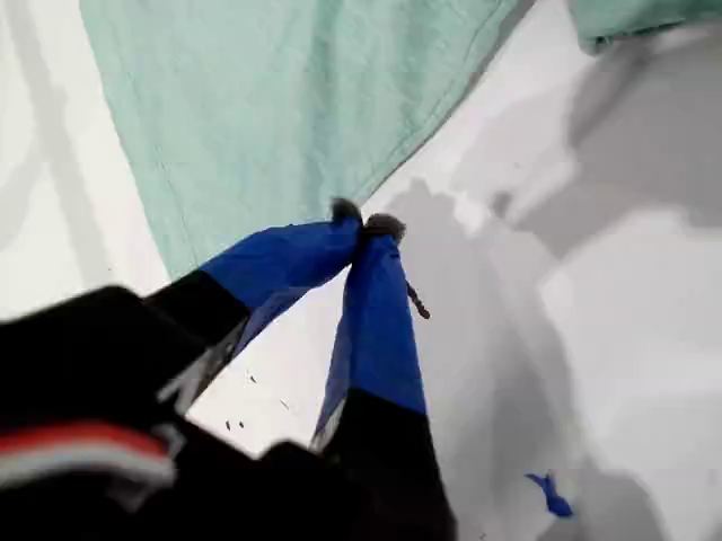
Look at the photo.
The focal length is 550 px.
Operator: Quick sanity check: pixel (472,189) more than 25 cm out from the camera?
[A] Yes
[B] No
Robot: [B]
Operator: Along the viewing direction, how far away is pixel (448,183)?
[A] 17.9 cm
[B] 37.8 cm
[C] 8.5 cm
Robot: [A]
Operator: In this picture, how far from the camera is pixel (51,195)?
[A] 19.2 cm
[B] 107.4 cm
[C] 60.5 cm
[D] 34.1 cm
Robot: [D]
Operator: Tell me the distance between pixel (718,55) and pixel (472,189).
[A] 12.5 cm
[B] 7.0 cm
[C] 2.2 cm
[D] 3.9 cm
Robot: [B]
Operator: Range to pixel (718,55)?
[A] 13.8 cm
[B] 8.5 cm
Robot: [A]
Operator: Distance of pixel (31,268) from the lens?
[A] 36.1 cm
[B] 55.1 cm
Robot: [A]
